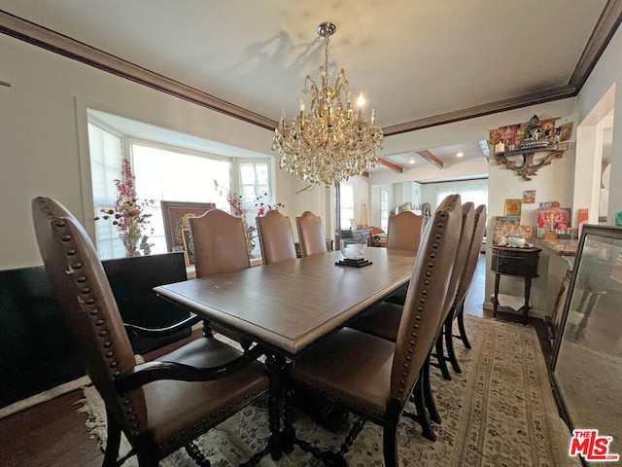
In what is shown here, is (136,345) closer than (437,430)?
No

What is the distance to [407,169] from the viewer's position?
6.83 meters

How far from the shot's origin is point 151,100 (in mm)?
2289

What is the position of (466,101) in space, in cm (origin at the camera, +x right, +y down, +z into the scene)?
(177, -150, 281)

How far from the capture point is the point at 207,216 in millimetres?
1964

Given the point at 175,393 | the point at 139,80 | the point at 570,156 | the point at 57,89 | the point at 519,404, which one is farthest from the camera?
the point at 570,156

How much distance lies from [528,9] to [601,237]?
147 cm

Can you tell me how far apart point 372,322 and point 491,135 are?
9.12 ft

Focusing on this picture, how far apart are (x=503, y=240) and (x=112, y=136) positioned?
172 inches

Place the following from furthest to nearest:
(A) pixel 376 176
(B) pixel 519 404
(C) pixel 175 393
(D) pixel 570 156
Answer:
(A) pixel 376 176, (D) pixel 570 156, (B) pixel 519 404, (C) pixel 175 393

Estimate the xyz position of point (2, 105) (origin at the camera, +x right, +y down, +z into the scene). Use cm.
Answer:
(-200, -83, 160)

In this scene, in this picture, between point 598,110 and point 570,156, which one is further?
point 570,156

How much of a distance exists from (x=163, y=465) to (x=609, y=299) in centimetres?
238

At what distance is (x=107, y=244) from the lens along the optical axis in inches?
90.7

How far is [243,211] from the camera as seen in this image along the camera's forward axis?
3412mm

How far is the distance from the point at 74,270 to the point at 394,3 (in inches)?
80.5

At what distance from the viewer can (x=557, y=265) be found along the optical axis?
2.65 meters

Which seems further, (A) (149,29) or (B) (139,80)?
(B) (139,80)

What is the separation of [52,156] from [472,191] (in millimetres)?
10367

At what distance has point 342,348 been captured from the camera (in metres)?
1.24

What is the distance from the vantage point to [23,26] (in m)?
1.62

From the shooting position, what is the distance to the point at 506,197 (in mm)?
2916

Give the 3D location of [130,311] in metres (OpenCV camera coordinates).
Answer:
(-1.48, 0.64, 2.03)
